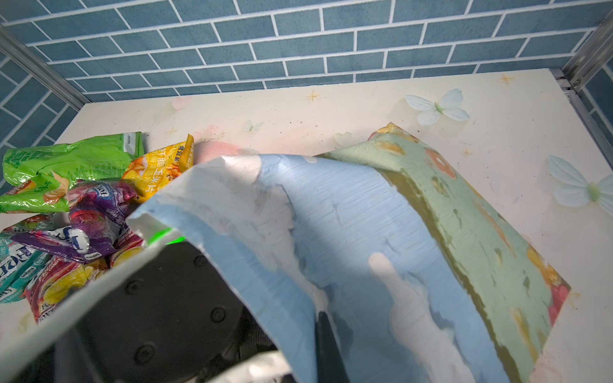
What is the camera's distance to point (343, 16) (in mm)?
383

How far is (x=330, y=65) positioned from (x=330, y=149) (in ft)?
0.626

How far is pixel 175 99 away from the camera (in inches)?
20.92

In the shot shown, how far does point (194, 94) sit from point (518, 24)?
0.685m

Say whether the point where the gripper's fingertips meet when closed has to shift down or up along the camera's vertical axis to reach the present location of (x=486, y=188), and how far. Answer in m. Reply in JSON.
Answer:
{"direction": "up", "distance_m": 0.068}

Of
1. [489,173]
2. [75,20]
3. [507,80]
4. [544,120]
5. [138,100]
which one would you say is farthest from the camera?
[138,100]

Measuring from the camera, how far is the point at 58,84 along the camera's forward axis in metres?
0.555

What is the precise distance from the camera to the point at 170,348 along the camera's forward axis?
0.240 ft

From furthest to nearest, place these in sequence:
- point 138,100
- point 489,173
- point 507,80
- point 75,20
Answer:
point 138,100 > point 75,20 > point 507,80 > point 489,173

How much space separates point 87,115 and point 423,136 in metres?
0.805

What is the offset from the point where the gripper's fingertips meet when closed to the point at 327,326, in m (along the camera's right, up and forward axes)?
(0.007, 0.006, -0.012)

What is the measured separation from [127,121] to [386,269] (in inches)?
26.29

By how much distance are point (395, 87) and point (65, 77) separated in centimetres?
81.2

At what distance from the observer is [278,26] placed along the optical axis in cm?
40.5

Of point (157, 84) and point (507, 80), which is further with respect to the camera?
point (157, 84)

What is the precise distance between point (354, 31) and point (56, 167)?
0.561 m

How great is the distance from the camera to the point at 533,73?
0.407m

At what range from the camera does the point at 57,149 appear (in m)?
0.392

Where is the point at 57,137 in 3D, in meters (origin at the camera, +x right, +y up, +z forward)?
(-0.670, 0.158, 0.568)

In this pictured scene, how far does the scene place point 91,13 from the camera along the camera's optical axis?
0.418 m

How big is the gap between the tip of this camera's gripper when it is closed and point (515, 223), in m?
0.344

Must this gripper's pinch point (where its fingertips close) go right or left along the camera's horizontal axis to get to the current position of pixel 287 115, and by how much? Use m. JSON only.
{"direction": "left", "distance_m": 0.049}

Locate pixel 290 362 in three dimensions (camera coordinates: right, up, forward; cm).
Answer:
(-0.7, -4.6, 6.6)

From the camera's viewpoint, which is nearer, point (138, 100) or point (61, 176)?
point (61, 176)

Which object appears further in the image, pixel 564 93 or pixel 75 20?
pixel 75 20

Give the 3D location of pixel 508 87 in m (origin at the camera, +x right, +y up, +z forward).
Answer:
(0.364, 0.197, 0.400)

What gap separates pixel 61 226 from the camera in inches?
15.34
